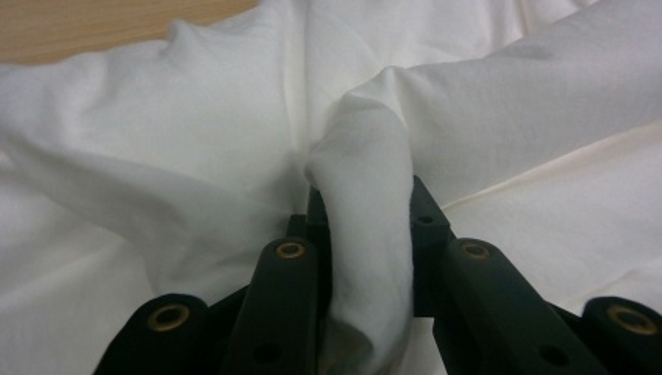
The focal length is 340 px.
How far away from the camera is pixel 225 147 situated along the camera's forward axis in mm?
110

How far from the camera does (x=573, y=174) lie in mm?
147

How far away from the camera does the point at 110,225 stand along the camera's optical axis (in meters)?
0.097

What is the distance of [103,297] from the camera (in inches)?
3.57

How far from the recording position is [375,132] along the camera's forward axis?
0.296 feet

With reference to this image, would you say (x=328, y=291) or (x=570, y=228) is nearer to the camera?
(x=328, y=291)

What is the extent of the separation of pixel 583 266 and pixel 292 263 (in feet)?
0.362

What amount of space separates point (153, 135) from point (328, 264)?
6.7 cm

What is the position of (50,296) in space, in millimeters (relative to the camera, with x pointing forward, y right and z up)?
(88, -73, -29)

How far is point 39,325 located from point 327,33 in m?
0.153

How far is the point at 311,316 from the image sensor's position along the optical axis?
0.188 ft

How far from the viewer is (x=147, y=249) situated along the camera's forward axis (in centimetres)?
9.5

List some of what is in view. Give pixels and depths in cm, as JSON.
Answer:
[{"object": "white cloth", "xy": [367, 211], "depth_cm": 7.6}]

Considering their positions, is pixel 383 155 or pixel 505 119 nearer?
pixel 383 155

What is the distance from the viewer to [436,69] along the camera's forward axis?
0.134 metres

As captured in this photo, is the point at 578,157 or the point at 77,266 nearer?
the point at 77,266

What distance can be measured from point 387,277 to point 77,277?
0.084m

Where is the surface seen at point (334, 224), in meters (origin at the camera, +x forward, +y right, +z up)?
(0.077, 0.001, -0.008)
